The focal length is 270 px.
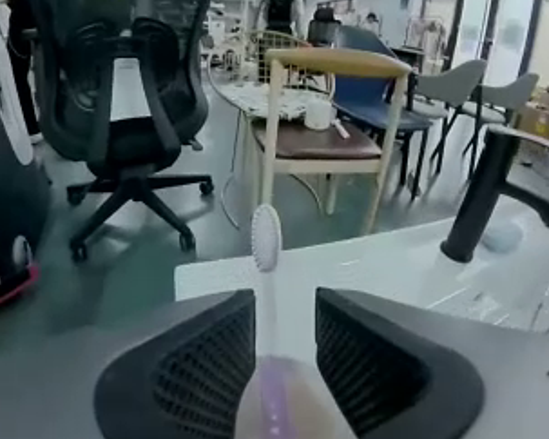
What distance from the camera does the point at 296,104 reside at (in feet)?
3.106

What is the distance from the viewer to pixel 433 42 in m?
3.738

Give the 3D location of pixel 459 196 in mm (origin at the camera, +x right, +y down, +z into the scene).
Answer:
(1084, -92, 1430)

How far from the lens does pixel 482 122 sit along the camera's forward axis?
4.755 ft

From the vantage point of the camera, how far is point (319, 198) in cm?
130.7

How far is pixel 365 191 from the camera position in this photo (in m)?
1.407

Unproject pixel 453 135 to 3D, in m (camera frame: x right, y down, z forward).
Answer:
(1.814, -0.778, 2.351)

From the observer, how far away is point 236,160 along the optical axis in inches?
61.82

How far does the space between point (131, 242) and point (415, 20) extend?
5.741 metres

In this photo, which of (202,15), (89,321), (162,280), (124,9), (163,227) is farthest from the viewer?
(163,227)

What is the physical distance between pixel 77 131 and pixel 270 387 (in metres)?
0.733

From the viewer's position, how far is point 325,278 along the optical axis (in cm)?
30.6

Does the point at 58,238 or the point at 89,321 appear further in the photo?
the point at 58,238

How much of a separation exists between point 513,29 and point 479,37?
62.3cm

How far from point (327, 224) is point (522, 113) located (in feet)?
9.841

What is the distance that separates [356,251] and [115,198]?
2.996 feet

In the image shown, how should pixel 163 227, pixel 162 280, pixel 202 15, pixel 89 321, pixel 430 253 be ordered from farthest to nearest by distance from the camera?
pixel 163 227, pixel 162 280, pixel 89 321, pixel 202 15, pixel 430 253

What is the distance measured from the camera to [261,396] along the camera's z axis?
212 mm

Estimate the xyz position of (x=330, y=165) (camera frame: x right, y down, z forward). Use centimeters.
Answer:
(15.5, -14.4, 73.2)

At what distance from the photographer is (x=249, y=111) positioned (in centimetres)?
86.1

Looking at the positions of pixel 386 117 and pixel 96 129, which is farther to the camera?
pixel 386 117

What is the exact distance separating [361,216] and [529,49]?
13.567 ft

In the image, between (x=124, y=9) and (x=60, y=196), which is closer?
(x=124, y=9)
